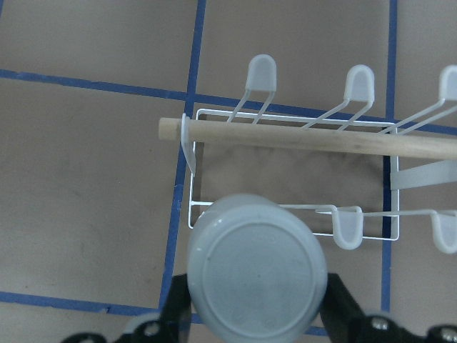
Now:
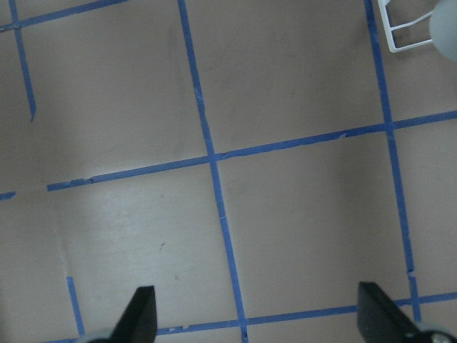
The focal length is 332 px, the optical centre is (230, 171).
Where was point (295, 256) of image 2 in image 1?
out of view
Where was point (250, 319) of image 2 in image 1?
out of view
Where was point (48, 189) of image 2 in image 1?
out of view
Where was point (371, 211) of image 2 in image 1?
out of view
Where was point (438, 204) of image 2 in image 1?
out of view
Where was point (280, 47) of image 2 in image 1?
[70, 179]
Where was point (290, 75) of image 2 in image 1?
[70, 215]
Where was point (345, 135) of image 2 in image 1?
[107, 309]
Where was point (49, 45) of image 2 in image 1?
out of view
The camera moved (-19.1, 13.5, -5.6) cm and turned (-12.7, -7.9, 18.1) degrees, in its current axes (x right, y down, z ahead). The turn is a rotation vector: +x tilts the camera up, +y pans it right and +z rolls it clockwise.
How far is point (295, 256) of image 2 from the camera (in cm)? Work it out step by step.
Match in image 1: out of view, so can't triangulate
Estimated depth ≈ 46.0 cm
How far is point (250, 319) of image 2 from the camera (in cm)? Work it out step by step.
Match in image 1: out of view, so can't triangulate
Estimated depth ≈ 47.5 cm
